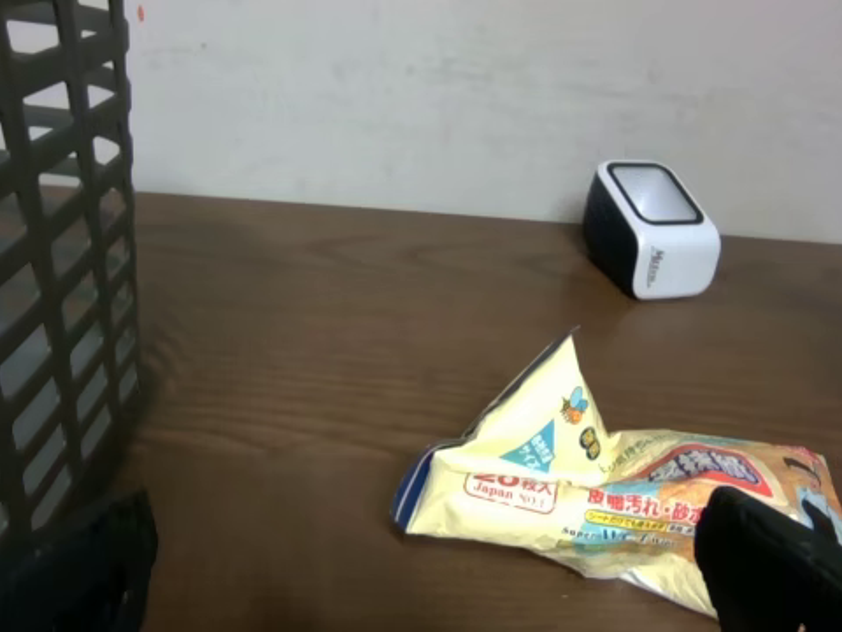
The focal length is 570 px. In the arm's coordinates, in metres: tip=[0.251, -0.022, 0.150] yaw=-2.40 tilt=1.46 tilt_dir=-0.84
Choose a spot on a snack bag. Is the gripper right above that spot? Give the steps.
Snack bag: pixel (628, 483)
Where the gripper would land: below the picture
Gap right in the picture ≈ 0.104 m
Gap up in the picture ≈ 0.109 m
Picture right, in the arm's axes = (cos(yaw), sin(yaw)) = (cos(-2.40), sin(-2.40)) = (-0.737, -0.675)
Picture up, in the arm's axes = (-sin(yaw), cos(yaw)) = (0.675, -0.737)
Move = gap right × picture right + gap up × picture up = 0.104 × (-0.737, -0.675) + 0.109 × (0.675, -0.737) = (-0.003, -0.151) m
Target = tip + move = (0.251, -0.022) + (-0.003, -0.151) = (0.248, -0.173) m
Length of the move = √((-0.003)² + (-0.151)²) = 0.151 m
Lined up (within 0.02 m)? 0.151 ≥ 0.02, so no
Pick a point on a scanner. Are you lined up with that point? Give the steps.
Scanner: pixel (655, 230)
Where the gripper would land: below the picture
Gap right in the picture ≈ 0.208 m
Gap up in the picture ≈ 0.378 m
Picture right, in the arm's axes = (cos(yaw), sin(yaw)) = (cos(-2.40), sin(-2.40)) = (-0.737, -0.675)
Picture up, in the arm's axes = (-sin(yaw), cos(yaw)) = (0.675, -0.737)
Move = gap right × picture right + gap up × picture up = 0.208 × (-0.737, -0.675) + 0.378 × (0.675, -0.737) = (0.102, -0.419) m
Target = tip + move = (0.251, -0.022) + (0.102, -0.419) = (0.353, -0.441) m
Length of the move = √(0.102² + (-0.419)²) = 0.431 m
Lined up (within 0.02 m)? 0.431 ≥ 0.02, so no
